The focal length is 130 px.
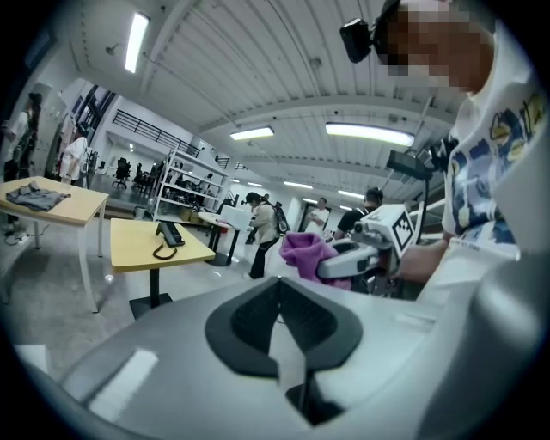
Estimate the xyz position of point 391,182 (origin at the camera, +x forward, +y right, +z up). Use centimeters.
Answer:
(281.4, 315.2, 86.8)

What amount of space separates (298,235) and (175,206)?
13.982 ft

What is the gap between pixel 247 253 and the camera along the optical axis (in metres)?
3.093

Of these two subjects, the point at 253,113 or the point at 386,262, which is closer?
the point at 386,262

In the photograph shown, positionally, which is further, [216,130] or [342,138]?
[216,130]

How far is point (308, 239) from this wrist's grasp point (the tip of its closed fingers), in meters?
0.082

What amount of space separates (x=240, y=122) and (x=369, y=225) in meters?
3.036

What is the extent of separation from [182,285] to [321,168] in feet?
12.463

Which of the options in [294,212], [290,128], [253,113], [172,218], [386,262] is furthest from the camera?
[294,212]

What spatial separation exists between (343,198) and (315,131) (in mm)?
3242

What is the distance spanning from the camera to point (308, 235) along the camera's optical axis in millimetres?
181

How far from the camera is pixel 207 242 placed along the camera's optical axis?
2833 millimetres

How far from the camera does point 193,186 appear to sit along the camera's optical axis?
3325 millimetres

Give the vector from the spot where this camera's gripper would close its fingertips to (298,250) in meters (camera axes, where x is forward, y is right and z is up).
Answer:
(0.045, 0.020, 0.009)

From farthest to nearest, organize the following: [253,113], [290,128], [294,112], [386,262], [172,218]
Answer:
[172,218] → [290,128] → [253,113] → [294,112] → [386,262]

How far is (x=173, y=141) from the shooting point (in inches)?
252.22

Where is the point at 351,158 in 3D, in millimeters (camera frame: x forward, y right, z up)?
(2656, 1772, 1309)

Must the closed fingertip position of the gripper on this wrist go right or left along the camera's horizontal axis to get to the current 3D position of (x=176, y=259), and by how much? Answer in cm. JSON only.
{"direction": "left", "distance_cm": 54.0}

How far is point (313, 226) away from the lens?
9.738 ft

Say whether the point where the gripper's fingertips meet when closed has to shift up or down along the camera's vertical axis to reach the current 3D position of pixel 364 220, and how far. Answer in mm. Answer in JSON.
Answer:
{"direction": "up", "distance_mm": 41}

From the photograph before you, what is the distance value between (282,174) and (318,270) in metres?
5.379

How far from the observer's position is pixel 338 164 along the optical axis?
303.8 centimetres

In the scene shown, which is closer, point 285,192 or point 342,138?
point 342,138

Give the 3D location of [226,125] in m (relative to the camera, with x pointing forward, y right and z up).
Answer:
(2.581, -1.163, 2.070)

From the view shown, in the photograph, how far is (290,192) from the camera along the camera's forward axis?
17.505ft

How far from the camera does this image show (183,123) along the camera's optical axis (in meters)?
2.677

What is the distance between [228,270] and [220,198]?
2814 millimetres
